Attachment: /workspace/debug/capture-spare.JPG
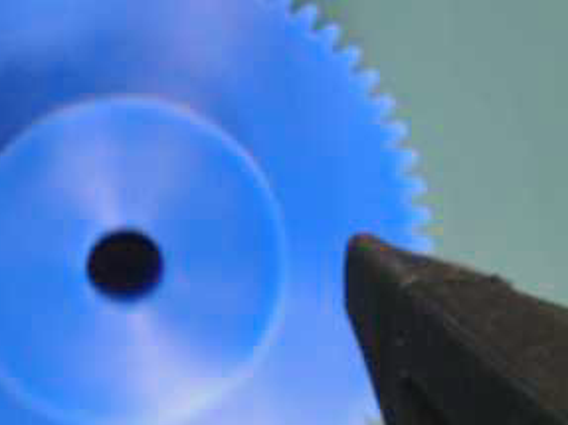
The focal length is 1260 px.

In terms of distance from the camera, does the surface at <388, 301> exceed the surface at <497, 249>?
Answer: No
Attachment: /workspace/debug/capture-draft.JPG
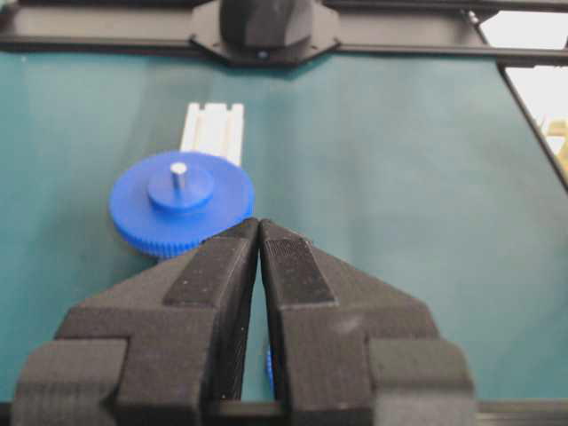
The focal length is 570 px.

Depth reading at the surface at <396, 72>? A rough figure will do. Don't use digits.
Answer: Seven hundred fifty-seven millimetres
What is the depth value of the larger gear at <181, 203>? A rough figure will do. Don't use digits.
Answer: Four hundred fifty-two millimetres
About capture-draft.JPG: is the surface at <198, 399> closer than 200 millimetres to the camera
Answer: Yes
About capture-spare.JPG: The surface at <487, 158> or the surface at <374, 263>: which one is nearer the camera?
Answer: The surface at <374, 263>
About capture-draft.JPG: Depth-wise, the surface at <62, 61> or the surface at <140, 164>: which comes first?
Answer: The surface at <140, 164>
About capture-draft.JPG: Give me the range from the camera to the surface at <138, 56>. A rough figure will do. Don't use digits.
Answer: Seven hundred seventy-seven millimetres
